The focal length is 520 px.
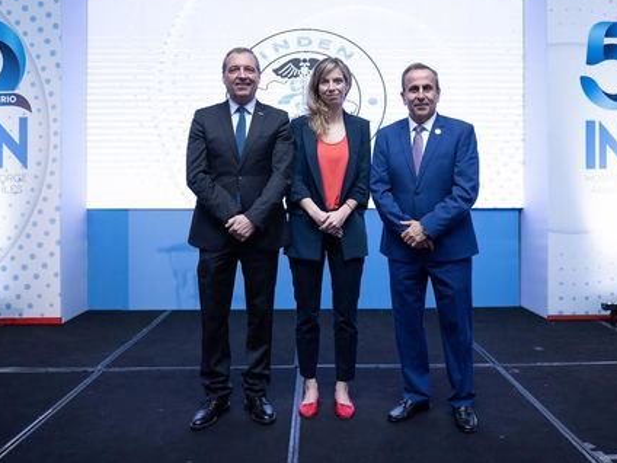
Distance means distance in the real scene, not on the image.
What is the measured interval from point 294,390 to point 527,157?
3.13m

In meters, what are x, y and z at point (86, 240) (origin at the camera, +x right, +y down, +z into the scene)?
(-2.02, 0.08, 4.70)

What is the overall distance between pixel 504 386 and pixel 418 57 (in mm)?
2927

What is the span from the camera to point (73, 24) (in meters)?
4.33

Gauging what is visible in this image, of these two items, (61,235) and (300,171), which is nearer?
(300,171)

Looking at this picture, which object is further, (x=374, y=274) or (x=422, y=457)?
(x=374, y=274)

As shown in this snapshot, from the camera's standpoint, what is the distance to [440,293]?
237 cm

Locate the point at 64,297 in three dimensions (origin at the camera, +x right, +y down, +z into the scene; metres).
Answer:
(-2.04, 0.55, 4.34)

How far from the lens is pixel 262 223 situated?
229 cm

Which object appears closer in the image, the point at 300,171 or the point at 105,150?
the point at 300,171

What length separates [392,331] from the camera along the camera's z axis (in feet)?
13.3

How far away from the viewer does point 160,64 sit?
14.9 feet

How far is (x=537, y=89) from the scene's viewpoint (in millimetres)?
4430

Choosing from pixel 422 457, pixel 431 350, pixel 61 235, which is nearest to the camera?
pixel 422 457

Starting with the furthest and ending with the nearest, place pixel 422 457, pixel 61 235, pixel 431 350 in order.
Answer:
pixel 61 235 → pixel 431 350 → pixel 422 457

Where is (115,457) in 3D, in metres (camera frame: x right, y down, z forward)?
(-0.76, 0.89, 2.07)

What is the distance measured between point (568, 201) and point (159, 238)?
3.54 m

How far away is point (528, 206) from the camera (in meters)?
4.67

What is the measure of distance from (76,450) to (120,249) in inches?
110

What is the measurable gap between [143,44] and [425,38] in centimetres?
251

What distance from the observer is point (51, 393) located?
275 cm

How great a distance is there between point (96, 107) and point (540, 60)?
3.88 meters

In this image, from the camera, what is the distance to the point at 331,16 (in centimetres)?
455
